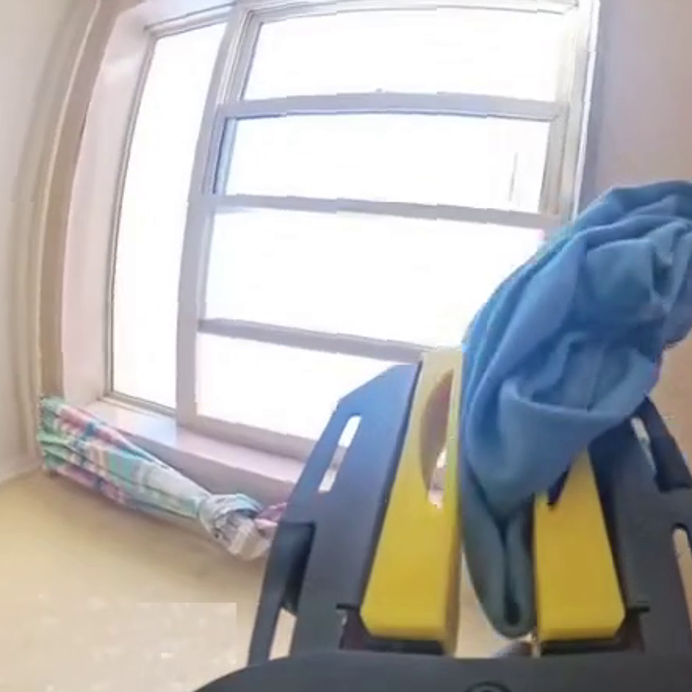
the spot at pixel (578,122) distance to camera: 1052 mm
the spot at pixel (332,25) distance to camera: 1520 mm
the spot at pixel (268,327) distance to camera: 1693 mm
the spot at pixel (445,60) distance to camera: 1336 mm
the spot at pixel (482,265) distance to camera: 1318 mm
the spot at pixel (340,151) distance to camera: 1511 mm
